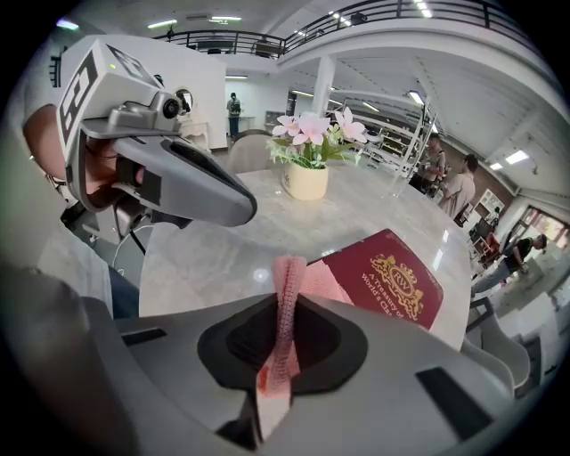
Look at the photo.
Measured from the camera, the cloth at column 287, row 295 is 9.3 cm away.
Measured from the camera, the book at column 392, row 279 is 14.2 cm away.
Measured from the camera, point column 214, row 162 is 10.1 cm away.
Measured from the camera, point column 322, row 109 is 228.2 cm away.
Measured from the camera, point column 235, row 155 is 55.8 cm away.
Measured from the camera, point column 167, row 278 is 14.7 cm away.
